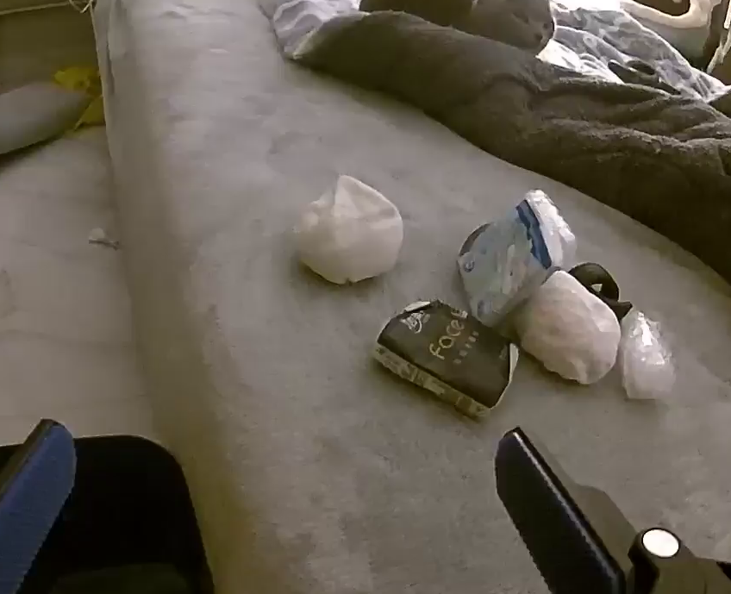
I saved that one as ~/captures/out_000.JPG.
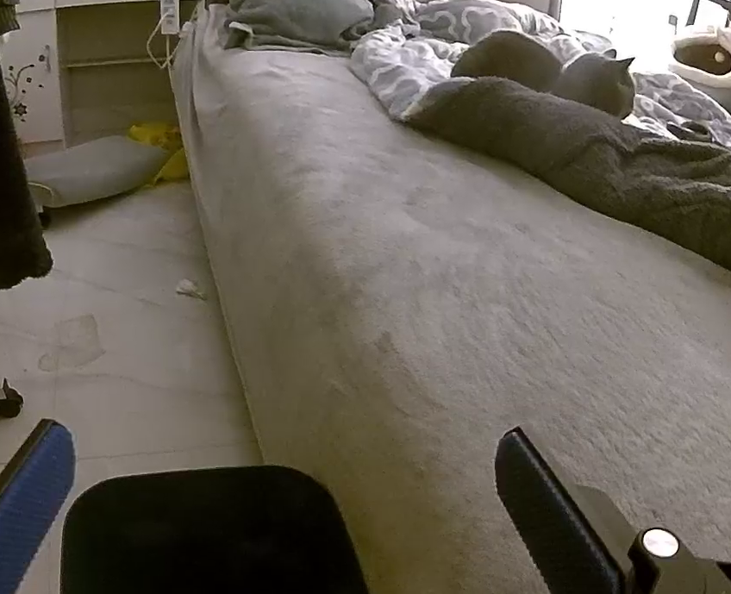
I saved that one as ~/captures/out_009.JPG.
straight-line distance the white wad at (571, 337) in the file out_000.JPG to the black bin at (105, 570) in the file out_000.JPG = 536 mm
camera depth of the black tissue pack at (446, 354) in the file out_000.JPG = 277 mm
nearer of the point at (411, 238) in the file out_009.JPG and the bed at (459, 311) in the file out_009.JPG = the bed at (459, 311) in the file out_009.JPG
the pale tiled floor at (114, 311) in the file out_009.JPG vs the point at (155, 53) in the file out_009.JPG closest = the pale tiled floor at (114, 311) in the file out_009.JPG
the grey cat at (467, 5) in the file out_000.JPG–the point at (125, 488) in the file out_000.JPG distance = 693 mm
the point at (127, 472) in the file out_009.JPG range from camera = 676 mm
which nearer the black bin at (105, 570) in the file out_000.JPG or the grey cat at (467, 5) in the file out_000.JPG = the black bin
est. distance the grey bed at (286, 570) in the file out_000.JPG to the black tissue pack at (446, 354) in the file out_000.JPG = 135 mm
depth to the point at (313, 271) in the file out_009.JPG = 480 mm
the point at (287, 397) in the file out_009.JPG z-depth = 510 mm
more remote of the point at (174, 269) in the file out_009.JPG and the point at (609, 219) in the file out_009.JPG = the point at (174, 269) in the file out_009.JPG
